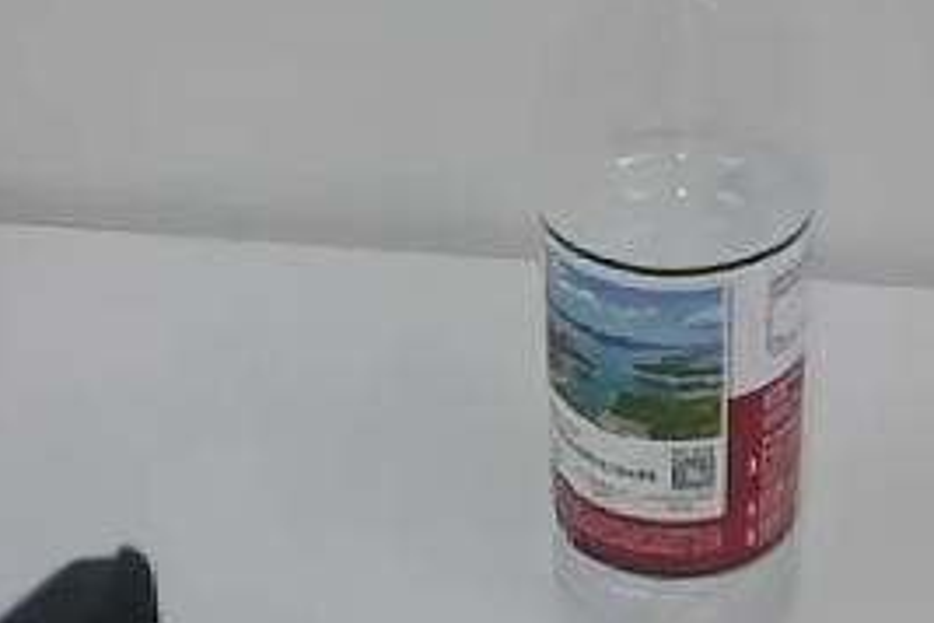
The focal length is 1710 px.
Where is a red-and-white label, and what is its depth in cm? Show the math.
Location: (680, 372)
Opposite edges: (553, 409), (798, 402)
Apparent size = sqrt((798 - 553)**2 + (409 - 402)**2) = 245 px
Actual size ~ 5.8 cm
Distance from the camera = focal length * actual size / apparent size = 1710 * 5.8 / 245 = 40.5 cm
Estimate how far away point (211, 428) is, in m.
0.526
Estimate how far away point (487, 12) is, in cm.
58.0
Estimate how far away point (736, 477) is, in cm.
39.8
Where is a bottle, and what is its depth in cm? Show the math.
Location: (680, 180)
Opposite edges: (543, 217), (809, 217)
Apparent size = 809 - 543 = 266 px
Actual size ~ 5.8 cm
Distance from the camera = focal length * actual size / apparent size = 1710 * 5.8 / 266 = 37.3 cm
